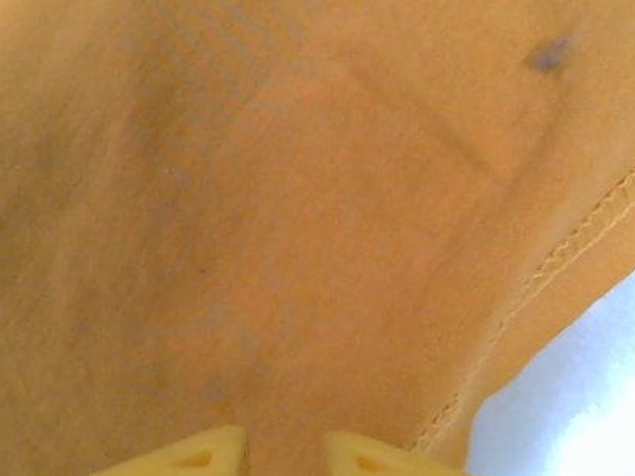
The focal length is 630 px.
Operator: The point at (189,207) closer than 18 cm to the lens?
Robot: Yes
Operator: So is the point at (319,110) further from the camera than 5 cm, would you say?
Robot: Yes
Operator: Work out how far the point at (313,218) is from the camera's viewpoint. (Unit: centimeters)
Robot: 12.5 cm or so.
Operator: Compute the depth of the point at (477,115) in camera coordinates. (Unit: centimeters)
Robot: I'd say 12.0 cm.
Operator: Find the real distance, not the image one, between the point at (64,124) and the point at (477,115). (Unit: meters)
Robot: Best guess: 0.087 m.
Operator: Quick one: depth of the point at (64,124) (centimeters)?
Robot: It's roughly 13.4 cm from the lens.
